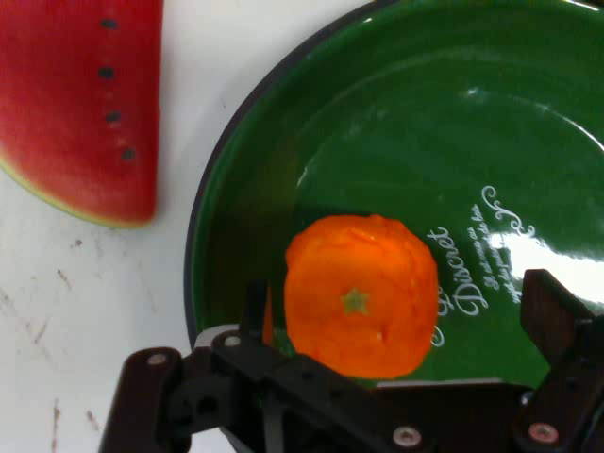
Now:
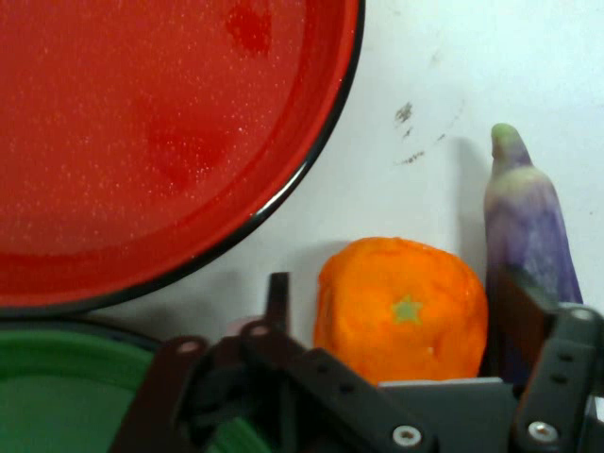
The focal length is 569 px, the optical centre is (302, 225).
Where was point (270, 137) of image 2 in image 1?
out of view
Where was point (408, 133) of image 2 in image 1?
out of view
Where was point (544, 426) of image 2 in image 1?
on the gripper
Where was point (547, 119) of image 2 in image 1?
out of view
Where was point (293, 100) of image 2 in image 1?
out of view
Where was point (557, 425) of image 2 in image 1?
on the gripper
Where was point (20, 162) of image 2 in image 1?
out of view
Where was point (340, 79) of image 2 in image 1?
out of view
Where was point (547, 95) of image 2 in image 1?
out of view
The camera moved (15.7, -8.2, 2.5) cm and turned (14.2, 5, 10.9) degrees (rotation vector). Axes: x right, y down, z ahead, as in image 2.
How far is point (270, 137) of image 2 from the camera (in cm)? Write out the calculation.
In image 1: out of view, so can't triangulate
Estimated depth ≈ 23.1 cm
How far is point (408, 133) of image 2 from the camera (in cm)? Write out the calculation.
In image 1: out of view, so can't triangulate
Estimated depth ≈ 23.8 cm
